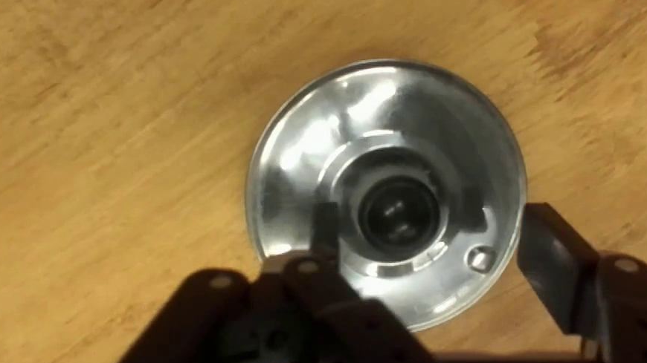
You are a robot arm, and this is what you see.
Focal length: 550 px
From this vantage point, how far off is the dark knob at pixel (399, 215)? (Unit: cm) 17.6
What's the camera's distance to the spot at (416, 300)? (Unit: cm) 18.6
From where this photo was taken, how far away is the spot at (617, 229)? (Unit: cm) 19.1
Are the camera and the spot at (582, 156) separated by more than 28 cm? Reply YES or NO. NO
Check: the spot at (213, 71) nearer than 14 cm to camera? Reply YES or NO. NO
